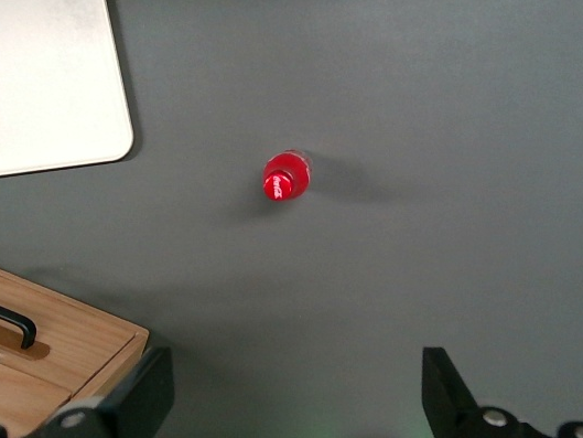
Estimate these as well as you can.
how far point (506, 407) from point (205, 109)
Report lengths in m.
0.632
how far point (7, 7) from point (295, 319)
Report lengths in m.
0.576
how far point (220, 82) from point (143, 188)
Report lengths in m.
0.185
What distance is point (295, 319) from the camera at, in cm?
63.6
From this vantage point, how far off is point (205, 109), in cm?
58.1
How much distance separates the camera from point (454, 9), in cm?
52.5
